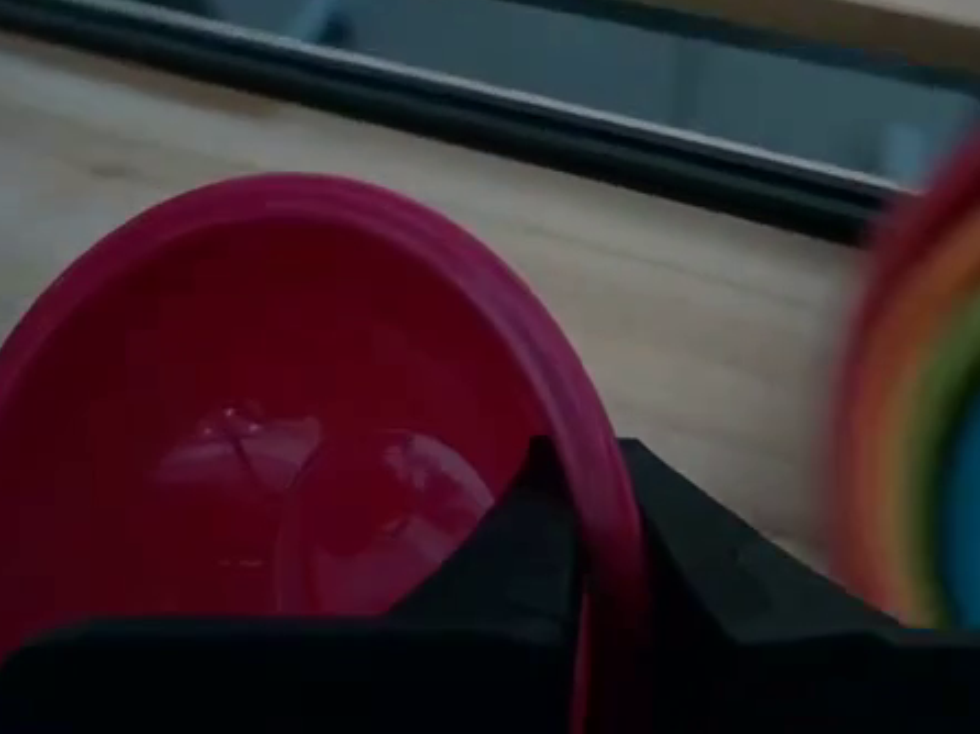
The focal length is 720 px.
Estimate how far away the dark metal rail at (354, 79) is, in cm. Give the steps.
Actual size ≈ 3.1 cm
Endpoints: (346, 115), (361, 55)
Size in the image = sqrt((361 - 346)^2 + (115 - 55)^2) = 62 px
Distance = focal length * actual size / size in the image = 720 * 3.1 / 62 = 36.0 cm
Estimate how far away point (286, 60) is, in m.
0.360
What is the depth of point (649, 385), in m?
0.288
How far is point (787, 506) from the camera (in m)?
0.264
